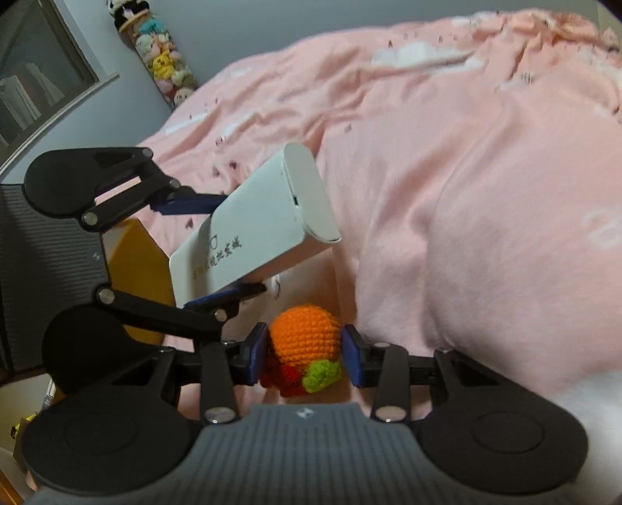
How much further away from here is the point at column 265, row 35 than the bed seen at column 486, row 194?
Answer:
95.9 centimeters
How much further away from here is the point at column 195, row 272 than the orange crocheted toy seen at column 305, row 330?
Answer:
5.3 centimeters
How much further away from here is the point at column 222, row 129 than the point at column 93, row 309?
Answer:
35.1 centimeters
How much further away from here is the point at column 164, row 38 than the point at column 367, row 67?
Answer:
65.9 centimeters
Estimate the distance from the camera to the point at column 465, row 373.
Answer:
7.3 centimeters
How much distance lies between the orange crocheted toy seen at column 305, row 330 and the point at column 222, row 129, point to point?
Answer:
43.1 centimeters
